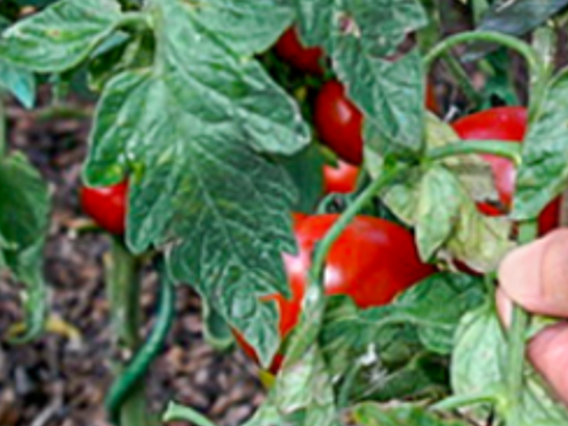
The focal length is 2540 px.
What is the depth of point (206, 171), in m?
0.839
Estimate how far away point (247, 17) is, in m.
0.830
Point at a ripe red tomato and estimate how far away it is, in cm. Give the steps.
Position in the image: (348, 268)
Opposite edges: (233, 331), (413, 238)
Size in the image = √((413 - 233)² + (331 - 238)²) = 203 px
Real size ≈ 7.7 cm
Depth = focal length · real size / size in the image = 2540 · 7.7 / 203 = 96.3 cm
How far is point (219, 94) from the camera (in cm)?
83.3
